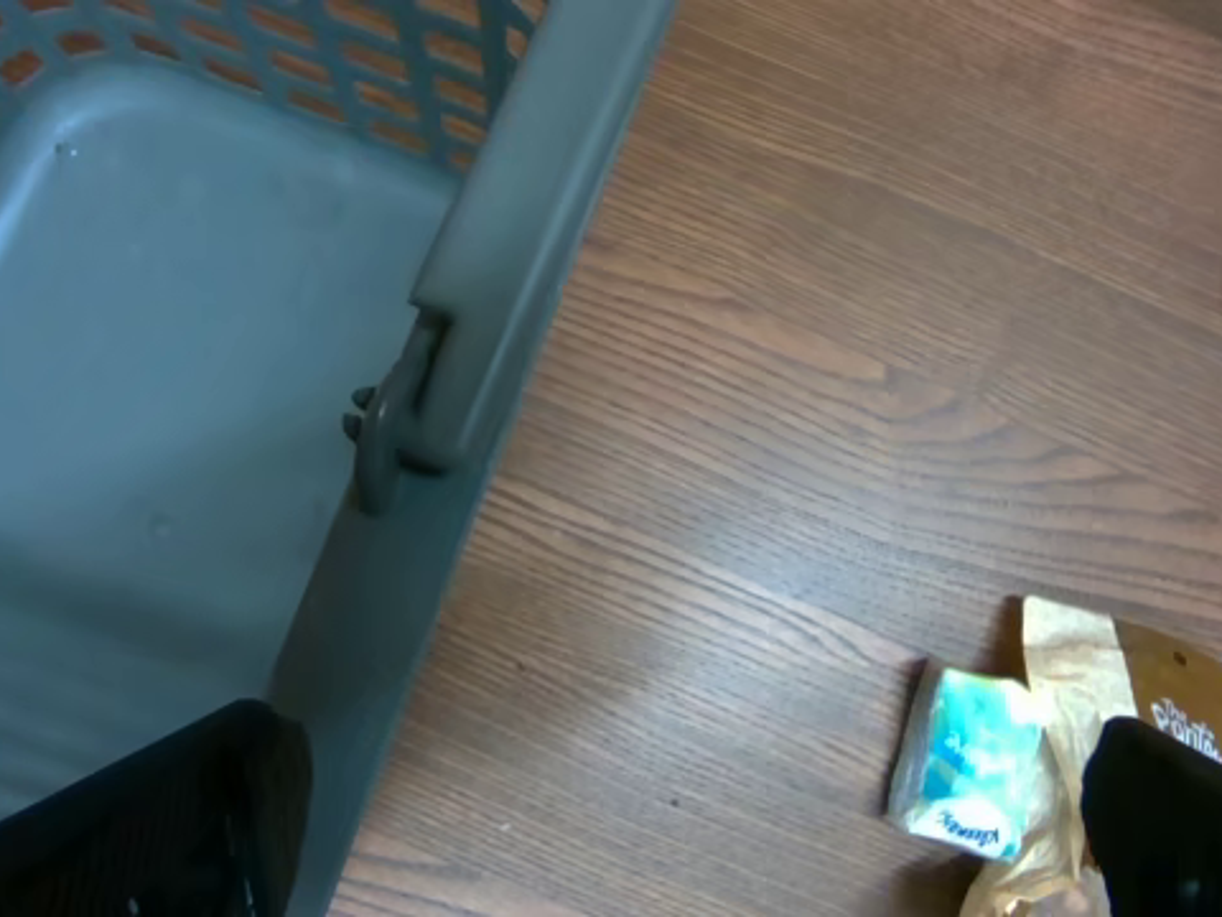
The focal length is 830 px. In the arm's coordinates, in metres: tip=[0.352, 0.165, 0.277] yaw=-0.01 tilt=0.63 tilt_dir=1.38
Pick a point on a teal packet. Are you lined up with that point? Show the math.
Teal packet: at (971, 765)
Where the gripper would land if lowered straight down: (605, 634)
Error right in the image ~ 0.155 m
Error up in the image ~ -0.053 m
Image right, in the arm's axes = (cos(yaw), sin(yaw)) = (cos(-0.01), sin(-0.01)) = (1.000, -0.010)
Image up, in the arm's axes = (-sin(yaw), cos(yaw)) = (0.010, 1.000)
Move = error right * image right + error up * image up = 0.155 * (1.000, -0.010) + (-0.053) * (0.010, 1.000) = (0.154, -0.055) m
New position = tip + move = (0.352, 0.165) + (0.154, -0.055) = (0.506, 0.110) m
Length of the move = sqrt(0.154**2 + (-0.055)**2) = 0.164 m
Lined up (within 0.02 m)? 0.164 >= 0.02, so no
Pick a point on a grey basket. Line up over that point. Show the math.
Grey basket: at (184, 177)
Where the gripper would land if lowered straight down: (605, 634)
Error right in the image ~ -0.185 m
Error up in the image ~ 0.190 m
Image right, in the arm's axes = (cos(yaw), sin(yaw)) = (cos(-0.01), sin(-0.01)) = (1.000, -0.010)
Image up, in the arm's axes = (-sin(yaw), cos(yaw)) = (0.010, 1.000)
Move = error right * image right + error up * image up = -0.185 * (1.000, -0.010) + 0.190 * (0.010, 1.000) = (-0.183, 0.192) m
New position = tip + move = (0.352, 0.165) + (-0.183, 0.192) = (0.169, 0.357) m
Length of the move = sqrt((-0.183)**2 + 0.192**2) = 0.265 m
Already lined up (within 0.02 m)? 0.265 >= 0.02, so no
